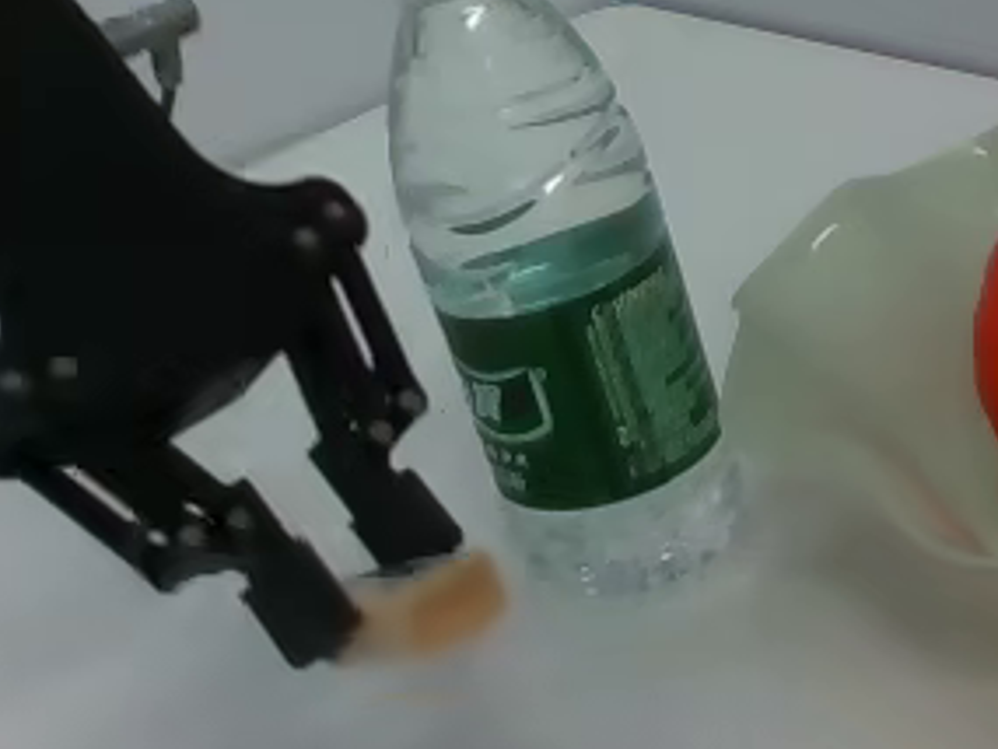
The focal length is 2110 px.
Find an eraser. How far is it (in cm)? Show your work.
Position in the image: (435, 614)
Endpoints: (355, 628), (507, 589)
Span in the image = √((507 - 355)² + (628 - 589)²) = 157 px
Actual span ≈ 3.1 cm
Depth = focal length × actual span / span in the image = 2110 × 3.1 / 157 = 41.7 cm
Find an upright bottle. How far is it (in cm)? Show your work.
Position in the image: (551, 260)
Endpoints: (421, 270), (657, 191)
Span in the image = √((657 - 421)² + (270 - 191)²) = 249 px
Actual span ≈ 5.8 cm
Depth = focal length × actual span / span in the image = 2110 × 5.8 / 249 = 49.1 cm
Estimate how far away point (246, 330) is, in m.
0.381
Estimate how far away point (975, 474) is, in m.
0.502
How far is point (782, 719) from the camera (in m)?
0.455
